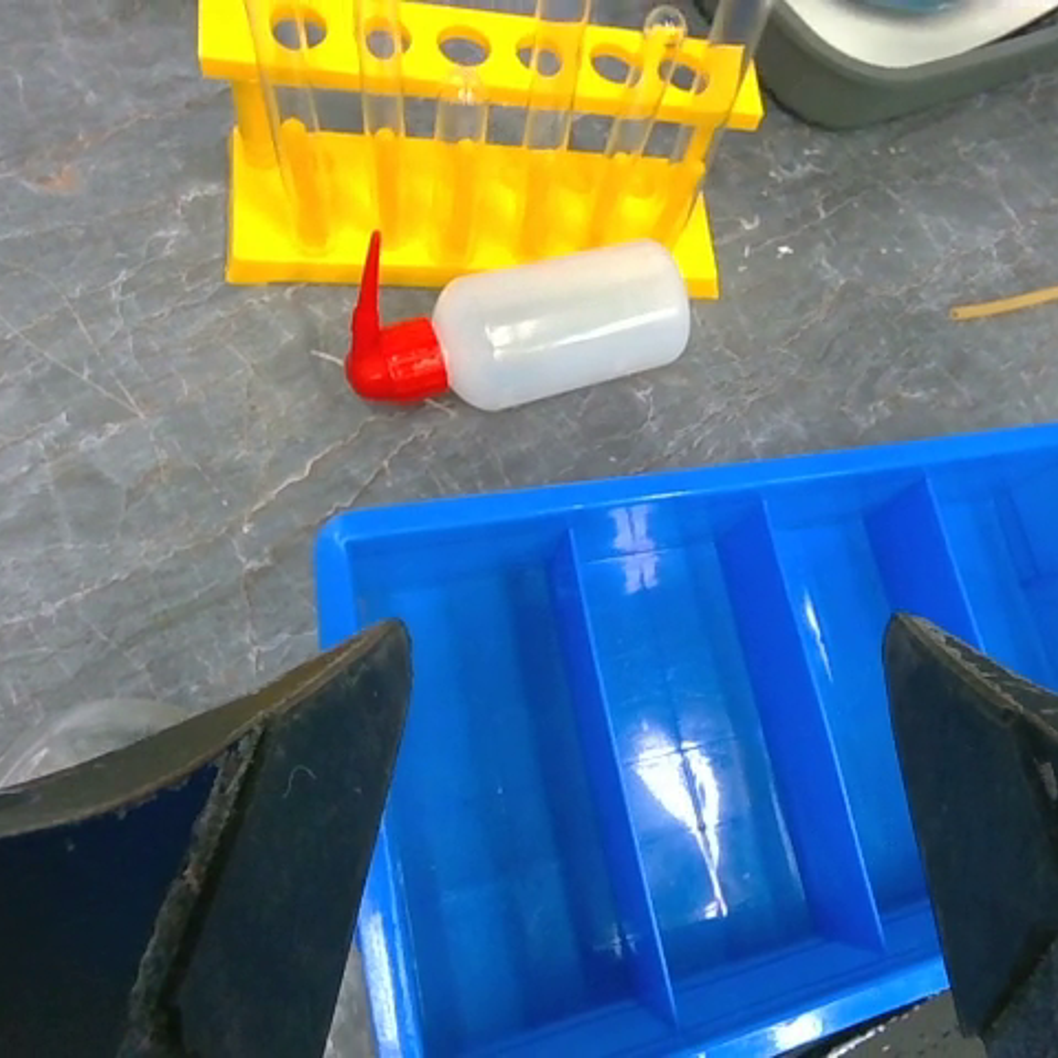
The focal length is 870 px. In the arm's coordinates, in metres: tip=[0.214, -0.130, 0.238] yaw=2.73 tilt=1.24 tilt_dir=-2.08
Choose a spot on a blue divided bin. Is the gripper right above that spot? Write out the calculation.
Blue divided bin: at (675, 902)
Going straight down, the gripper lands at: (506, 761)
Error right in the picture: about 0.072 m
Error up in the picture: about -0.055 m
Picture right, in the arm's axes = (cos(yaw), sin(yaw)) = (cos(2.73), sin(2.73)) = (-0.916, 0.400)
Picture up, in the arm's axes = (-sin(yaw), cos(yaw)) = (-0.400, -0.916)
Move = error right * picture right + error up * picture up = 0.072 * (-0.916, 0.400) + (-0.055) * (-0.400, -0.916) = (-0.044, 0.079) m
Goal = tip + move = (0.214, -0.130) + (-0.044, 0.079) = (0.170, -0.051) m
Distance to move = sqrt((-0.044)^2 + 0.079^2) = 0.090 m
Lined up (within 0.02 m)? 0.090 >= 0.02, so no
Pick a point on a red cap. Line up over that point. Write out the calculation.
Red cap: at (395, 364)
Going straight down, the gripper lands at: (506, 761)
Error right in the picture: about -0.059 m
Error up in the picture: about 0.152 m
Picture right, in the arm's axes = (cos(yaw), sin(yaw)) = (cos(2.73), sin(2.73)) = (-0.916, 0.400)
Picture up, in the arm's axes = (-sin(yaw), cos(yaw)) = (-0.400, -0.916)
Move = error right * picture right + error up * picture up = -0.059 * (-0.916, 0.400) + 0.152 * (-0.400, -0.916) = (-0.007, -0.163) m
Goal = tip + move = (0.214, -0.130) + (-0.007, -0.163) = (0.207, -0.293) m
Distance to move = sqrt((-0.007)^2 + (-0.163)^2) = 0.163 m
Lined up before moving (within 0.02 m)? 0.163 >= 0.02, so no
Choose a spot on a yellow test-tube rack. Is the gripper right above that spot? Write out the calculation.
Yellow test-tube rack: at (314, 188)
Going straight down, the gripper lands at: (506, 761)
Error right in the picture: about -0.099 m
Error up in the picture: about 0.225 m
Picture right, in the arm's axes = (cos(yaw), sin(yaw)) = (cos(2.73), sin(2.73)) = (-0.916, 0.400)
Picture up, in the arm's axes = (-sin(yaw), cos(yaw)) = (-0.400, -0.916)
Move = error right * picture right + error up * picture up = -0.099 * (-0.916, 0.400) + 0.225 * (-0.400, -0.916) = (0.001, -0.246) m
Goal = tip + move = (0.214, -0.130) + (0.001, -0.246) = (0.215, -0.376) m
Distance to move = sqrt(0.001^2 + (-0.246)^2) = 0.246 m
Lined up (within 0.02 m)? 0.246 >= 0.02, so no
